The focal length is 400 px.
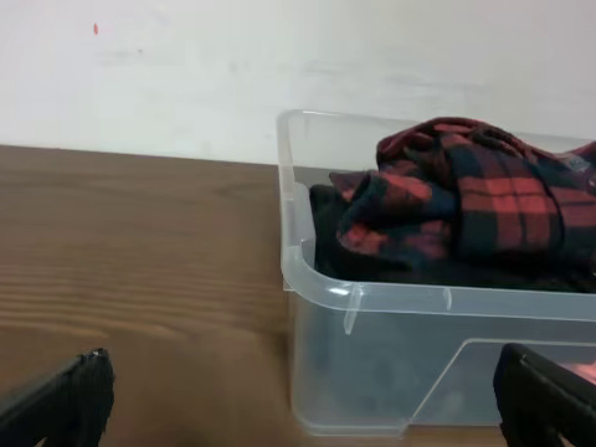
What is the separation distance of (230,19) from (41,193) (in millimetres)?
317

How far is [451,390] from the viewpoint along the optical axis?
0.244m

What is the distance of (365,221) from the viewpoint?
24.7 cm

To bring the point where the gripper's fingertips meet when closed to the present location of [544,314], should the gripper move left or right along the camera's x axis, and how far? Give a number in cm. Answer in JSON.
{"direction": "right", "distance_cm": 11.7}

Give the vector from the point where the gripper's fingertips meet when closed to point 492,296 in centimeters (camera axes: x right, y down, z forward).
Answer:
(9.3, 0.0, 9.4)

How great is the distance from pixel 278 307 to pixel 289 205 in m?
0.144

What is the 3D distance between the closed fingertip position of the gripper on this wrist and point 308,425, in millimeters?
191

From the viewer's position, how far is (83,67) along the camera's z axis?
53.0 cm

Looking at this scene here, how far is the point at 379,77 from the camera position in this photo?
56.9cm

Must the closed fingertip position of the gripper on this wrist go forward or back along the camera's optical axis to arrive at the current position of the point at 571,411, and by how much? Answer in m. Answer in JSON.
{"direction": "back", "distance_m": 0.029}

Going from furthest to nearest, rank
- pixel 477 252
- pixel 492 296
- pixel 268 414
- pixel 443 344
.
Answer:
pixel 268 414
pixel 477 252
pixel 443 344
pixel 492 296

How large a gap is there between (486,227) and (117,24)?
0.508 metres

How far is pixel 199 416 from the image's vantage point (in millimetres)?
259

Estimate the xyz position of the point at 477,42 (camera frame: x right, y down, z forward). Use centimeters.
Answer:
(24.9, -25.1, 55.8)

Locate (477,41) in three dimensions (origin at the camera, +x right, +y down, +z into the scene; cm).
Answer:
(24.9, -25.3, 55.8)

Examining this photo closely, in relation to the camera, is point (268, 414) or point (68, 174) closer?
point (268, 414)

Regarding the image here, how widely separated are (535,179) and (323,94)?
0.381 m

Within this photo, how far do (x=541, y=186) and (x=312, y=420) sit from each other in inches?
7.96

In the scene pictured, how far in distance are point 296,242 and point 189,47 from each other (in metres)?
0.428

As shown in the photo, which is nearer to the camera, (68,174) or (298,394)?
(298,394)

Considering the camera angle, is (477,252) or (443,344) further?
(477,252)

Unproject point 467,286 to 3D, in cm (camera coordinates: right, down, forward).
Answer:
(9.8, 3.6, 23.3)

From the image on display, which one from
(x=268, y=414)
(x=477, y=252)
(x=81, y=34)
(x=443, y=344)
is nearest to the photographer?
(x=443, y=344)

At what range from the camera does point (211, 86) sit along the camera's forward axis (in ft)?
1.823

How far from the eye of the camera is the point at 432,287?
0.622 ft

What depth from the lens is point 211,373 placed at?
28.8 centimetres

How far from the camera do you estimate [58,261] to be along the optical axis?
37.1 cm
